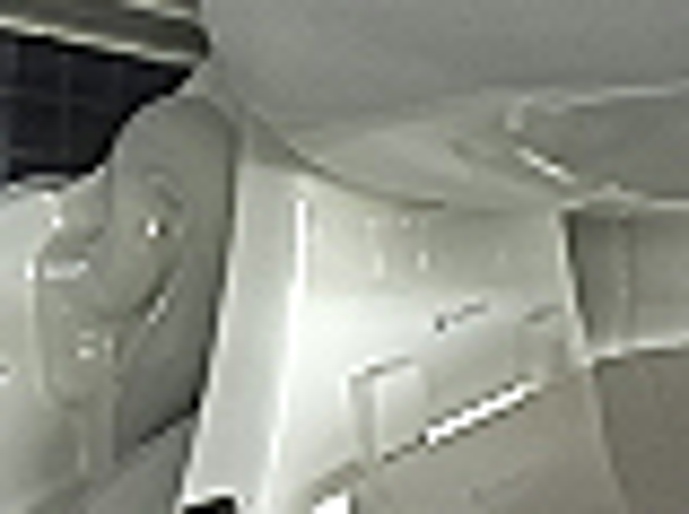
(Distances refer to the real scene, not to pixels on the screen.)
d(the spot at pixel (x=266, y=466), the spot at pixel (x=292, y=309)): 2.5 in
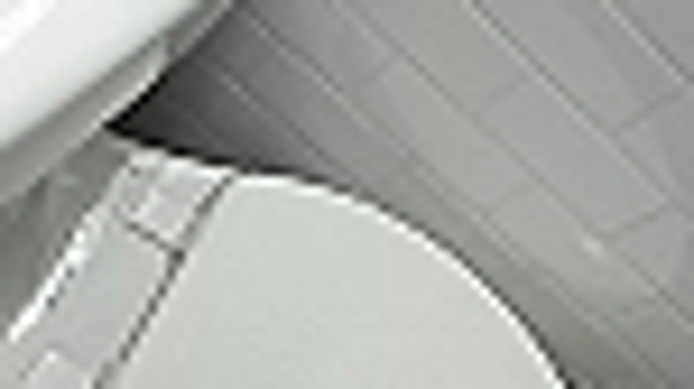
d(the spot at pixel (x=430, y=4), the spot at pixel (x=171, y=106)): 13.0 in
